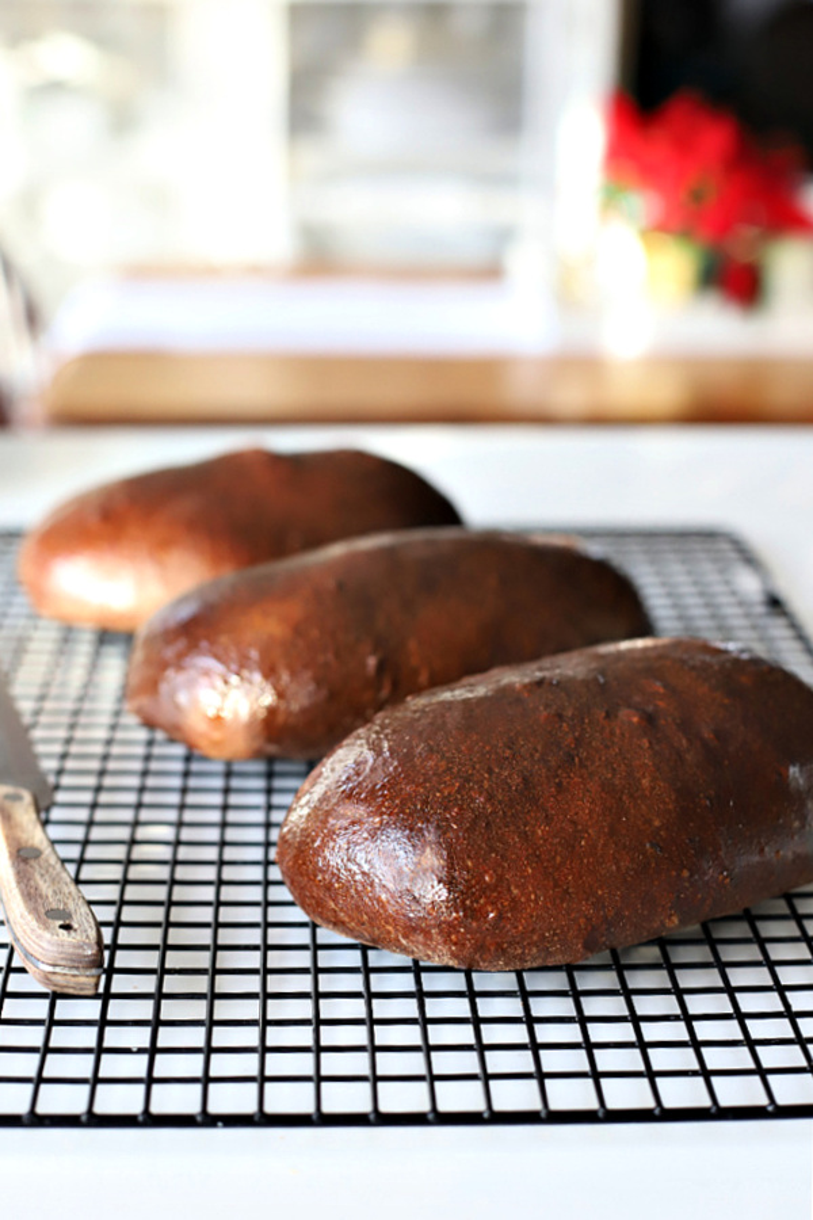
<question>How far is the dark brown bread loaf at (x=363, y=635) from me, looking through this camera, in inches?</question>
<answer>24.3 inches</answer>
